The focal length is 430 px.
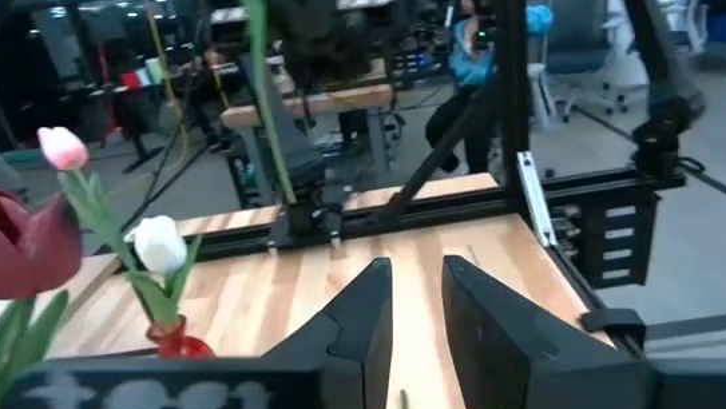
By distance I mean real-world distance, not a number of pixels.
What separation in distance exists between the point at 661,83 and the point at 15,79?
5676 mm

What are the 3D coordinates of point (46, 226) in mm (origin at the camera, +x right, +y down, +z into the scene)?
(-132, 9, 185)

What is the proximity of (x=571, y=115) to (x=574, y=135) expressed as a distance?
0.531 metres

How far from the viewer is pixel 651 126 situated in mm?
670

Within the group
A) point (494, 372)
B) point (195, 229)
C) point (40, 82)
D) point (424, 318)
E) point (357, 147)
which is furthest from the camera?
point (40, 82)

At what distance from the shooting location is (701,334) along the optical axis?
150.2 centimetres

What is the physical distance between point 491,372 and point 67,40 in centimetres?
545.5

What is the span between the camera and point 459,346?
8.8 centimetres

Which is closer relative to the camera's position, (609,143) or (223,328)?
(223,328)

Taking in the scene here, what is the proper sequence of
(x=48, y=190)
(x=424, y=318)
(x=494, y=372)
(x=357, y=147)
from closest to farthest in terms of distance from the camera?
1. (x=494, y=372)
2. (x=424, y=318)
3. (x=357, y=147)
4. (x=48, y=190)

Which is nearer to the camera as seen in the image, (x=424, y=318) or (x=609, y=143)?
(x=424, y=318)

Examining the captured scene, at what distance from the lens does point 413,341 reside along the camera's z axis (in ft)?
1.639

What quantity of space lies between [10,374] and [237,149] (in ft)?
7.795

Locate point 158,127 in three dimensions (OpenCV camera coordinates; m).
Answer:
(-2.030, -0.766, 4.367)

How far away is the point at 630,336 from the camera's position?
0.446 m

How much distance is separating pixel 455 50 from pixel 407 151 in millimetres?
1014

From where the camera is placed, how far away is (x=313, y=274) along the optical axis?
0.664m

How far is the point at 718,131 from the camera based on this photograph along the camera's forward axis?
9.681 ft

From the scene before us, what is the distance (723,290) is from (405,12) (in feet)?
6.564

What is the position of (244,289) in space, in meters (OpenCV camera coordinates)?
(-0.178, 0.128, 0.660)

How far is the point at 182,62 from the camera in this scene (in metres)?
3.980

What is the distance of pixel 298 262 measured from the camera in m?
0.700

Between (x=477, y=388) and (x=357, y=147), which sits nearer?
(x=477, y=388)
